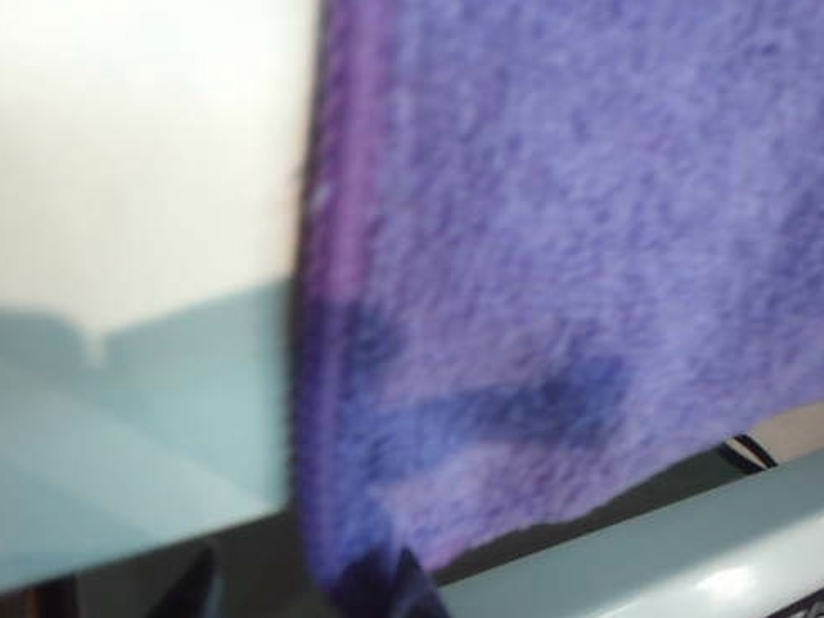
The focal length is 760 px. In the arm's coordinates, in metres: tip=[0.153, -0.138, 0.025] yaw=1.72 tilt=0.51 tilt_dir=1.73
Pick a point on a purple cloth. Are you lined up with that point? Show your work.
Purple cloth: pixel (608, 200)
Going straight down, the gripper lands at: (307, 574)
Gap right in the image ≈ 0.035 m
Gap up in the image ≈ 0.045 m
Image right, in the arm's axes = (cos(yaw), sin(yaw)) = (cos(1.72), sin(1.72)) = (-0.149, 0.989)
Image up, in the arm's axes = (-sin(yaw), cos(yaw)) = (-0.989, -0.149)
Move = gap right × image right + gap up × image up = 0.035 × (-0.149, 0.989) + 0.045 × (-0.989, -0.149) = (-0.050, 0.028) m
New position = tip + move = (0.153, -0.138) + (-0.050, 0.028) = (0.103, -0.110) m
Length of the move = √((-0.050)² + 0.028²) = 0.057 m
Lined up (within 0.02 m)? 0.057 ≥ 0.02, so no
